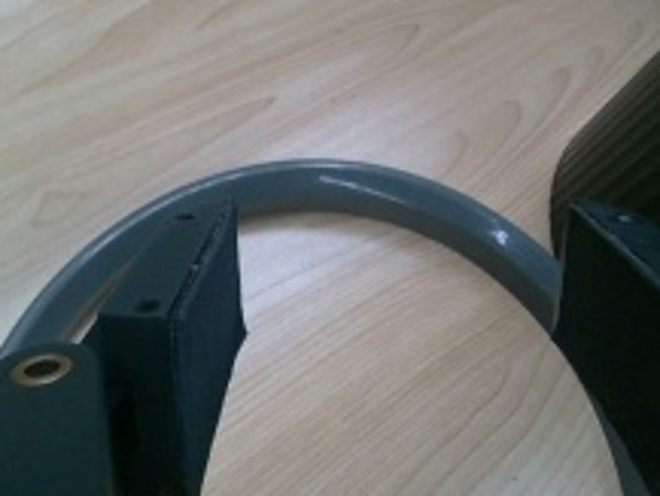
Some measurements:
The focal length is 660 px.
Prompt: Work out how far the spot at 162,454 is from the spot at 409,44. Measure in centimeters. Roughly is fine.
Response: 29

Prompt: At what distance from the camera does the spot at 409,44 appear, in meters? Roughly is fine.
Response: 0.33

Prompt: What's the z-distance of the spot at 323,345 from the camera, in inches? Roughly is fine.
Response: 10

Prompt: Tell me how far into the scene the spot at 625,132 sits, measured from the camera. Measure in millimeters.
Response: 266

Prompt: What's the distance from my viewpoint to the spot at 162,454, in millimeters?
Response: 73

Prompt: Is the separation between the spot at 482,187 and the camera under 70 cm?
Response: yes

